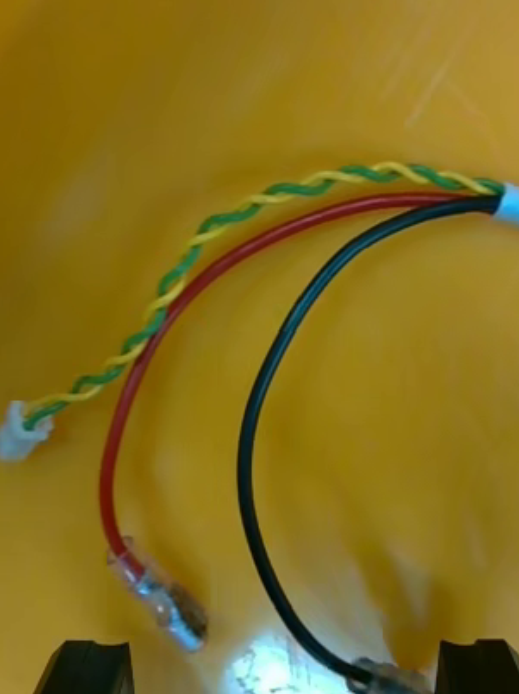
**Not the pixel distance, the real one: how far is the surface at [483, 560] from the surface at [400, 313]? Give it in m. Format: JSON**
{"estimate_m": 0.042}

**If I drew a straight line from the surface at [516, 296] to the surface at [131, 28], how long would it be? Give it in m. Format: JSON**
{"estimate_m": 0.062}

**What's the z-distance of the surface at [50, 335] from the camera? Give it in m. Format: JSON**
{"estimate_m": 0.099}

**If I'm looking through this camera, how far away is the surface at [483, 560]? Give it in m. Format: JSON**
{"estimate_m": 0.105}

**Checking: how far is the surface at [475, 313] from my camera right now? Give it in m. Format: JSON**
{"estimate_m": 0.093}

